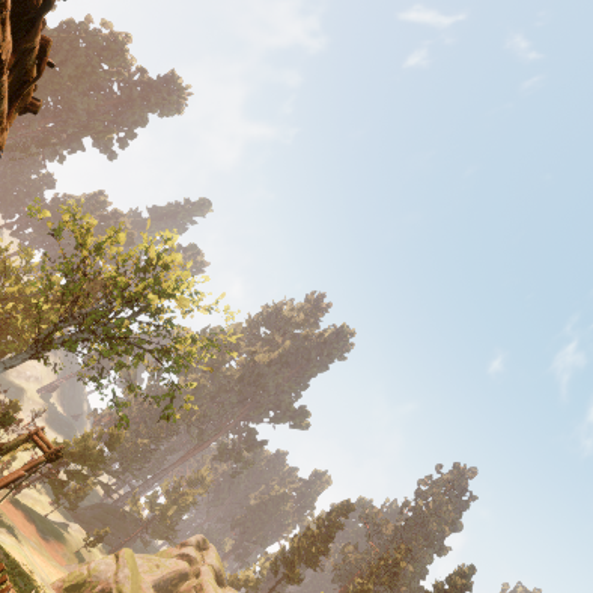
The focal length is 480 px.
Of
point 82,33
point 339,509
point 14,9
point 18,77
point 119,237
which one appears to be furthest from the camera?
point 82,33

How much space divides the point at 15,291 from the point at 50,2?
4304 cm

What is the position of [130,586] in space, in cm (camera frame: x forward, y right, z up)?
(3676, -1185, -2145)

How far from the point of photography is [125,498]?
8141 cm

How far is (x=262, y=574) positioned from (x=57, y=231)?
2211 inches

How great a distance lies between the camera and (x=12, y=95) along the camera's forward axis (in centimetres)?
997

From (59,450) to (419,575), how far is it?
69804 millimetres

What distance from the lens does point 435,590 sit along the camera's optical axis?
47.4 metres

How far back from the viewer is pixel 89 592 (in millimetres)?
35969

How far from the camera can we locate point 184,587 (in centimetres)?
4803

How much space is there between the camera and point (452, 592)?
4560cm

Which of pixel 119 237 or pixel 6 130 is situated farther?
pixel 119 237

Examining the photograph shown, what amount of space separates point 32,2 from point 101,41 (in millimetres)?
83516

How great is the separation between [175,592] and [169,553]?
5.96 m

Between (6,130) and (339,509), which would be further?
(339,509)

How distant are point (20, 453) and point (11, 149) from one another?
47.0 meters

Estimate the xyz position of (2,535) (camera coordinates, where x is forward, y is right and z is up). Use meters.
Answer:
(35.09, -19.61, -16.35)

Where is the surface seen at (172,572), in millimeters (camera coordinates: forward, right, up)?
(47594, -11449, -26728)

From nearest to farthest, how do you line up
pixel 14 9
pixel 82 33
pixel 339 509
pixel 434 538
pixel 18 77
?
pixel 14 9 < pixel 18 77 < pixel 339 509 < pixel 434 538 < pixel 82 33

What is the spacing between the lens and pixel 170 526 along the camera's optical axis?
7191 cm

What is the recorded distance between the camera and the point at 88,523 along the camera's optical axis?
7603 centimetres

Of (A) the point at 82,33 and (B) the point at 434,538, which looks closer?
(B) the point at 434,538

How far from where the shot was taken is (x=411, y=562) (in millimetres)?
67465
